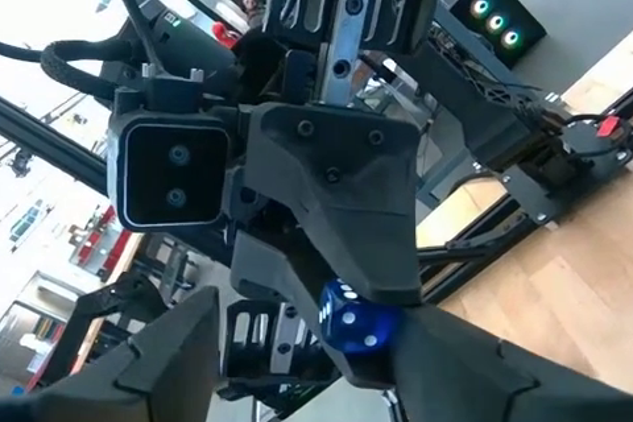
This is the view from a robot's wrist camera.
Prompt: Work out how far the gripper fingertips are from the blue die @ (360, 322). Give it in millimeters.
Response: roughly 14 mm

